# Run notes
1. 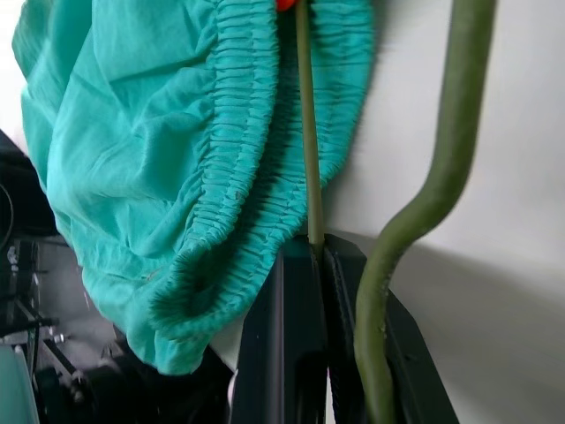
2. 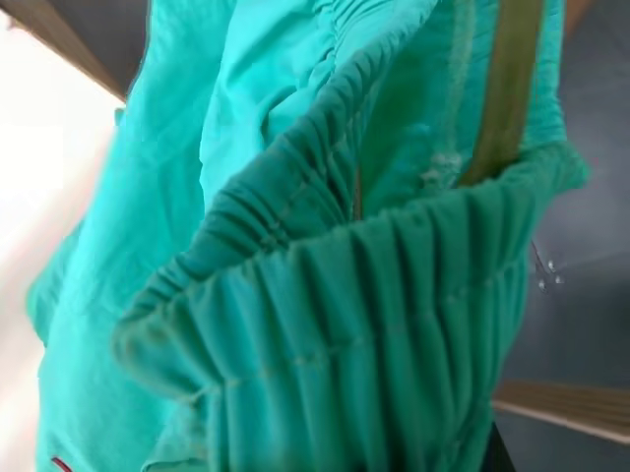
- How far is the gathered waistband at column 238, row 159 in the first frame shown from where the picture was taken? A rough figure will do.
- 9 centimetres
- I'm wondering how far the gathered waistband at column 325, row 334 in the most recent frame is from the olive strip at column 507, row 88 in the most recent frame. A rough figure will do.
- 8 centimetres
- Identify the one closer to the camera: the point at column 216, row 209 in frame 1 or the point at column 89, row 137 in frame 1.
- The point at column 216, row 209 in frame 1
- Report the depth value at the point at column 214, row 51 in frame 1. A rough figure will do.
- 9 centimetres
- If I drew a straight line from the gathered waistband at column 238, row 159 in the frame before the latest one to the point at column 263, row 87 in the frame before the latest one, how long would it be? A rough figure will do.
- 2 centimetres
